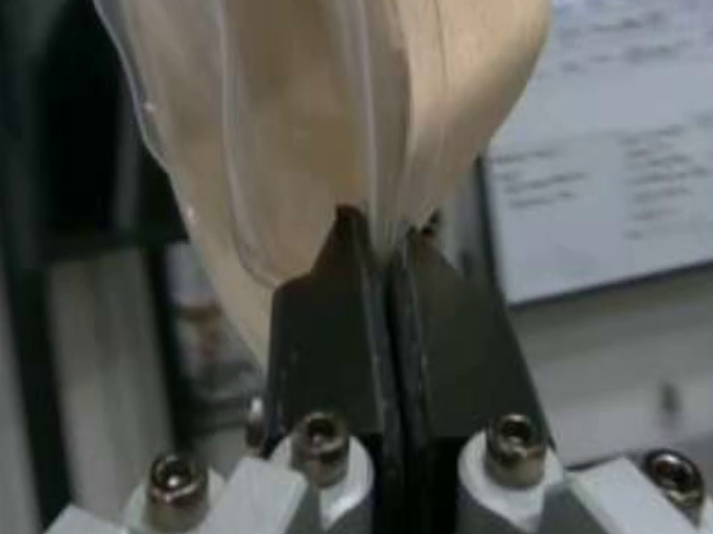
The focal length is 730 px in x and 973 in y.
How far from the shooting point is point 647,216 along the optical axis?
238.0cm

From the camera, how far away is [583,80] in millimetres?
2348

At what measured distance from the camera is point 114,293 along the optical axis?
1.018 meters

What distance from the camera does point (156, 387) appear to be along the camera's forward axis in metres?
1.128

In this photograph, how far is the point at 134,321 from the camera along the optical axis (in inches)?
42.06

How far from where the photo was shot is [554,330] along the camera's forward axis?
2.607 metres
